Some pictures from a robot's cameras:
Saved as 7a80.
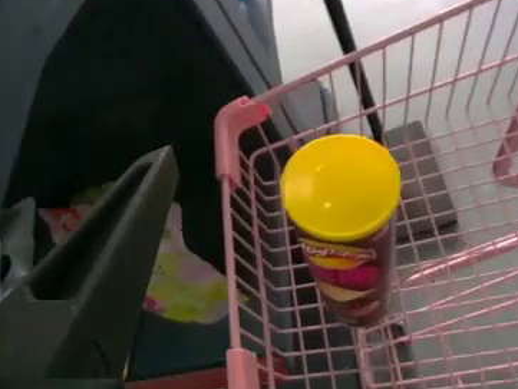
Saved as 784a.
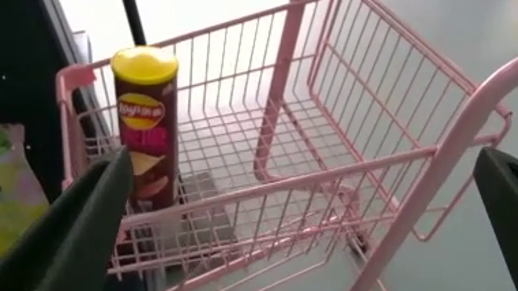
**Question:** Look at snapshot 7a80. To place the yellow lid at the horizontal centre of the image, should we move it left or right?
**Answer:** Left

